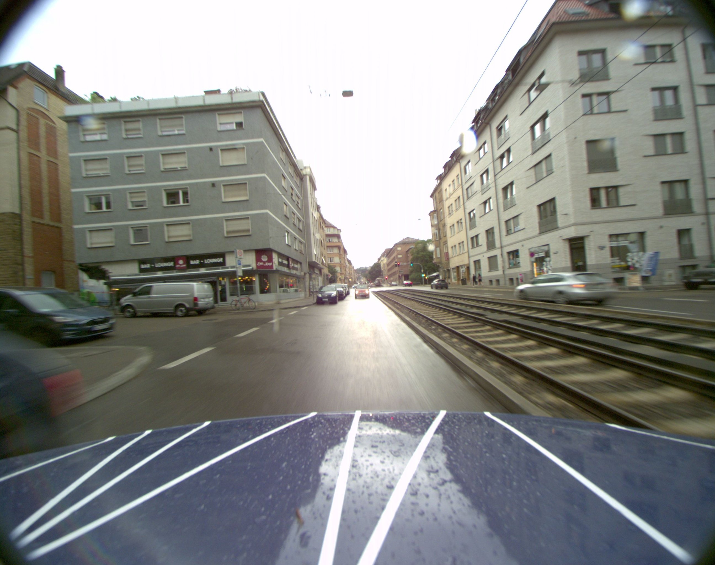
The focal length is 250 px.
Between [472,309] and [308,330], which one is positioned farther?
[472,309]

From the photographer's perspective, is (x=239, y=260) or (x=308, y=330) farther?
(x=239, y=260)

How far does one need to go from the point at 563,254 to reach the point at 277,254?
75.9 feet

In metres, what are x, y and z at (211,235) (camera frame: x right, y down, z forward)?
(-11.71, -3.95, 19.91)

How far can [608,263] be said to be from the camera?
728 inches

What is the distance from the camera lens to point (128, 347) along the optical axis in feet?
24.3

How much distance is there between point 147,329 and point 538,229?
2852 centimetres

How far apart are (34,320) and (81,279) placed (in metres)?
17.0

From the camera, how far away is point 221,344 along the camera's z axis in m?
7.46

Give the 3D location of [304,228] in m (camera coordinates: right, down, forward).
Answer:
(-6.86, -7.19, 31.66)

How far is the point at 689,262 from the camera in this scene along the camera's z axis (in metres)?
18.4

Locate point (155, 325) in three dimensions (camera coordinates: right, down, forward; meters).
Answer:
(-9.36, 1.88, 11.58)

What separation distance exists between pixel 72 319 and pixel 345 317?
31.1 feet

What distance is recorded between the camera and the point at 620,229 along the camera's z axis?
60.8 feet

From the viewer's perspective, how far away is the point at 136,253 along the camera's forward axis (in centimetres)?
1927

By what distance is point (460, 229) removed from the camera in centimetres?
4014

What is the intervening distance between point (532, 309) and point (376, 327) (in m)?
6.65

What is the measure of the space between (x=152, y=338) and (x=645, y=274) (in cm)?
2702

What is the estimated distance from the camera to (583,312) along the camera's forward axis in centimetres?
875

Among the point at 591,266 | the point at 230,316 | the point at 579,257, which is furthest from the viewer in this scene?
the point at 579,257

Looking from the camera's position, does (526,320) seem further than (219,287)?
No

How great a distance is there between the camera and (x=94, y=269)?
19.6m

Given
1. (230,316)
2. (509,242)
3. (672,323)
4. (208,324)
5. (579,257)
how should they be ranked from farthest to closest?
(509,242), (579,257), (230,316), (208,324), (672,323)
